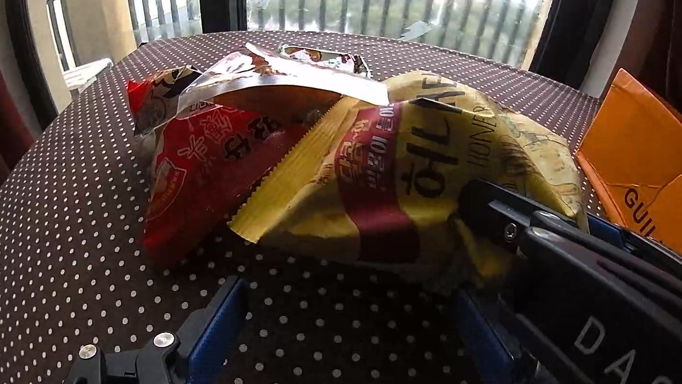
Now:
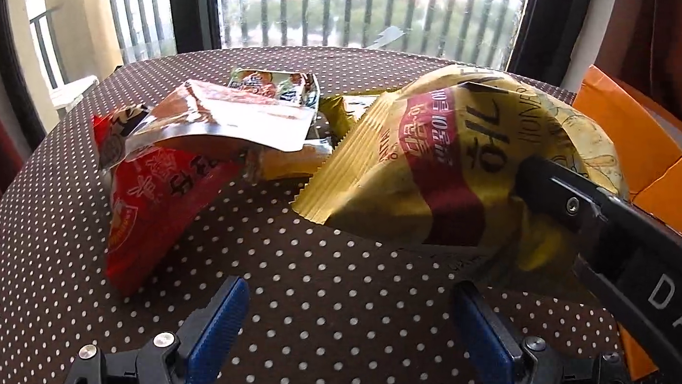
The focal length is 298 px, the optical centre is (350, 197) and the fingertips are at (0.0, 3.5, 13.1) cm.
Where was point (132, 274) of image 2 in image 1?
[175, 244]
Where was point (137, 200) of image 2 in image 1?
[187, 162]
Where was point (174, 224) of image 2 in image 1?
[226, 191]
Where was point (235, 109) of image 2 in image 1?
[307, 69]
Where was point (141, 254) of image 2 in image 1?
[188, 222]
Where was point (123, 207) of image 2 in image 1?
[171, 169]
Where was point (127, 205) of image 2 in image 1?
[175, 166]
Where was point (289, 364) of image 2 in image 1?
[302, 353]
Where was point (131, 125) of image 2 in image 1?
[179, 85]
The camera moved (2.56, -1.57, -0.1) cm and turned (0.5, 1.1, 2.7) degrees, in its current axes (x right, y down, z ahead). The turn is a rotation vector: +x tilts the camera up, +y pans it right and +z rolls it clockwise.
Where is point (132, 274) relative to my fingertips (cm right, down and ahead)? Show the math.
Same point in image 1: (175, 244)
Lens distortion: too large to triangulate
Depth by eye ~ 13.9 cm
Right of the camera ~ -13.1 cm
Down from the camera ~ 4.6 cm
From the fingertips = (right, down, depth) - fingertips = (-13.1, 4.6, 13.9) - (0.0, 3.5, 13.1) = (-13.1, 1.1, 0.8) cm
Would the fingertips close on that exact spot? no
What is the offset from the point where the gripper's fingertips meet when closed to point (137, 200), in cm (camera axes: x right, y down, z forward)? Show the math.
Same point in image 1: (187, 162)
Lens distortion: too large to triangulate
Depth by eye ~ 13.9 cm
Right of the camera ~ -12.2 cm
Down from the camera ~ 0.1 cm
From the fingertips = (right, down, depth) - fingertips = (-12.2, 0.1, 13.9) - (0.0, 3.5, 13.1) = (-12.2, -3.4, 0.8) cm
Would the fingertips close on that exact spot? no
